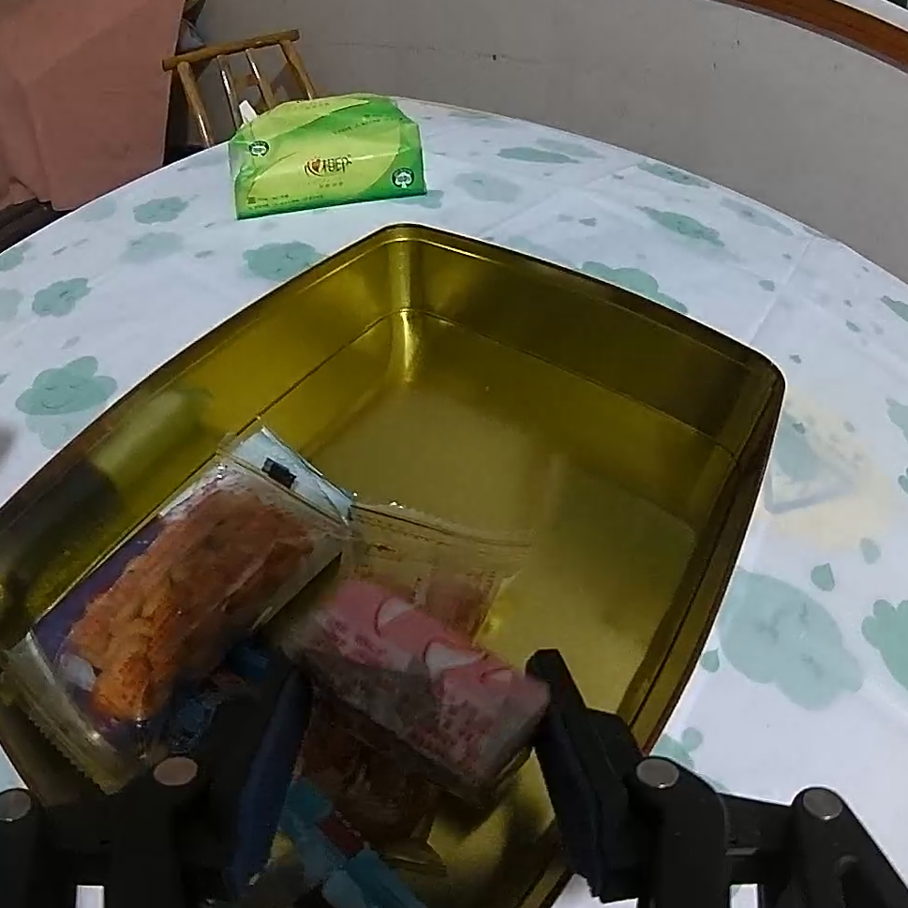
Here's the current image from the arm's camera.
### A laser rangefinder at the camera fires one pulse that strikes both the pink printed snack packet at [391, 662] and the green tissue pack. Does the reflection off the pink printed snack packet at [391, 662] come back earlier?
Yes

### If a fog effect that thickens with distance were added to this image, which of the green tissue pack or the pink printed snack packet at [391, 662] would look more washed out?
The green tissue pack

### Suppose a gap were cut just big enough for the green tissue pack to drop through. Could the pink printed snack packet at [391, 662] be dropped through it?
Yes

